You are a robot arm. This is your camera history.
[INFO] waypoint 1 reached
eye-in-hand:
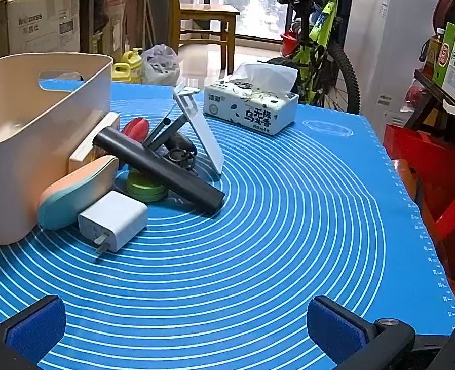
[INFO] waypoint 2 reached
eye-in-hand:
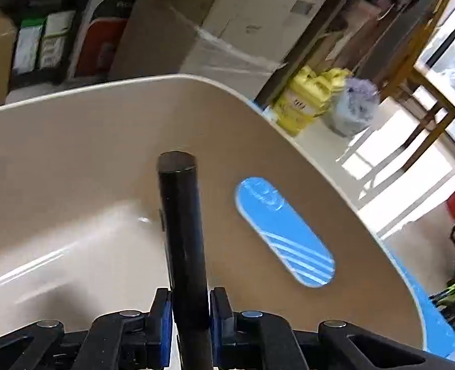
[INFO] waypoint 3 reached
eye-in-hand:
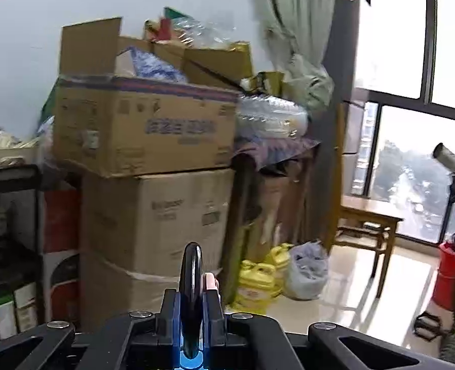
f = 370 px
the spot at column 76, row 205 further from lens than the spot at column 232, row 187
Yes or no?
no

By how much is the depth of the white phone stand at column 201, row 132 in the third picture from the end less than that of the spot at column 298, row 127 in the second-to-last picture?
94.4 centimetres

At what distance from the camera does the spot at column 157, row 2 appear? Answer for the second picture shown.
83.3 centimetres

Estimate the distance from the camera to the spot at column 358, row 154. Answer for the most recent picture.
275.9 centimetres

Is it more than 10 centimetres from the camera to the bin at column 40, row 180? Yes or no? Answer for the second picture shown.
yes

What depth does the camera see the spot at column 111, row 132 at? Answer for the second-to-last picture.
19.8 centimetres

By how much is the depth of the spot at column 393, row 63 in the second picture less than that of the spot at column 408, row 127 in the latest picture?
107.3 centimetres

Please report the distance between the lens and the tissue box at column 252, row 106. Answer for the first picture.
59.0 centimetres

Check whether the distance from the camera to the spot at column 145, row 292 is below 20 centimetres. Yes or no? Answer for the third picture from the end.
no

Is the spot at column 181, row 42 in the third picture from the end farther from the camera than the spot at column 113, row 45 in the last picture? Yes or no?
yes

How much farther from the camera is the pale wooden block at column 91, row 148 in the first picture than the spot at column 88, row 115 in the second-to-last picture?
23.7 centimetres

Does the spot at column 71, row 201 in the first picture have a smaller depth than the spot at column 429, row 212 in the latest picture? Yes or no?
yes

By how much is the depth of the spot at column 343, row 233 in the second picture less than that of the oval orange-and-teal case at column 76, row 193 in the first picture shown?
12.9 centimetres

